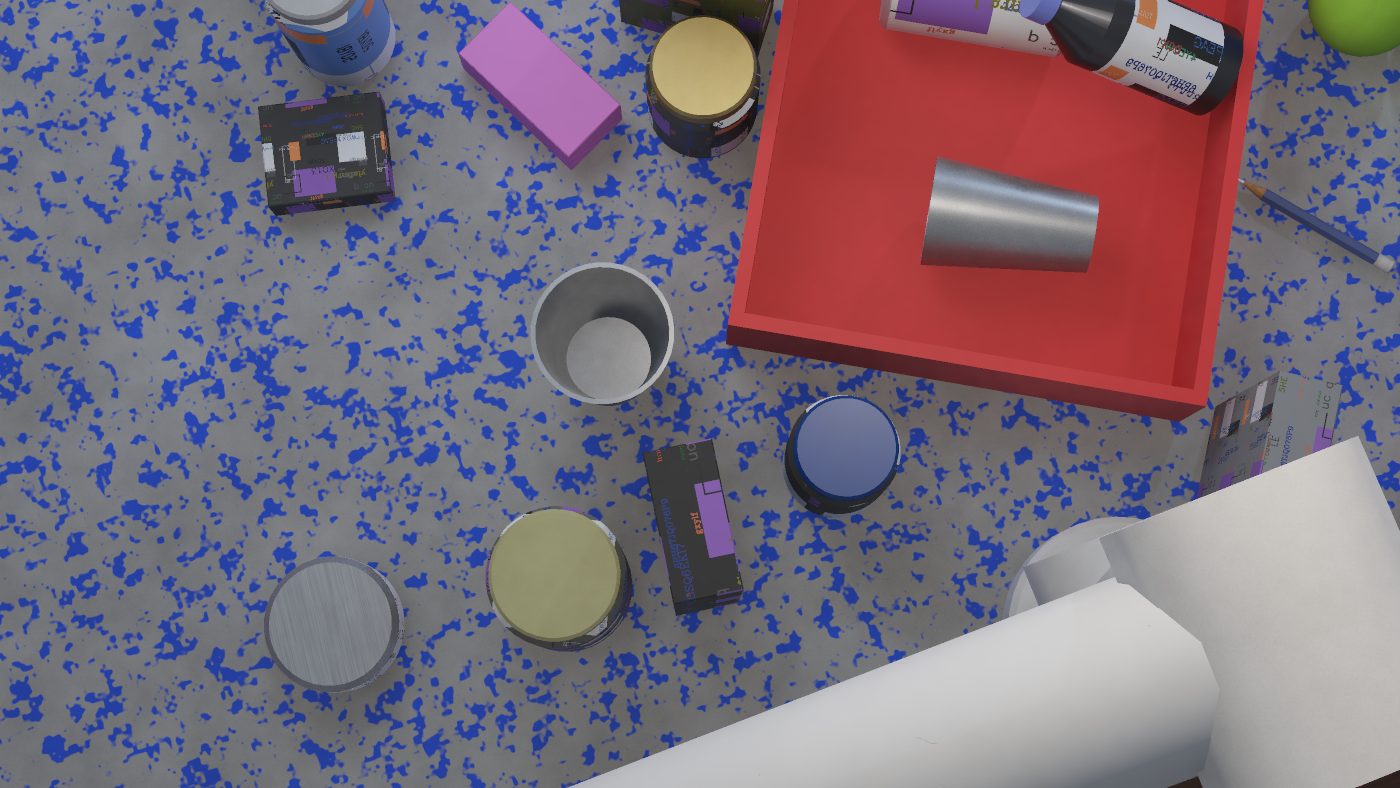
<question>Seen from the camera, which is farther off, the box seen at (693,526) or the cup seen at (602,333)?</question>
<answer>Of the box seen at (693,526) and the cup seen at (602,333), the one farther from the camera is the cup.</answer>
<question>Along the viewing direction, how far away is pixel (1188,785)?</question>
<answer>Along the camera's viewing axis, pixel (1188,785) is 2.10 metres out.</answer>
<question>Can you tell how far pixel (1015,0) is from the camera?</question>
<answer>The photo places pixel (1015,0) at a depth of 1.37 metres.</answer>
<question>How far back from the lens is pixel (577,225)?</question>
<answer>Looking through the camera, pixel (577,225) is about 1.42 metres away.</answer>
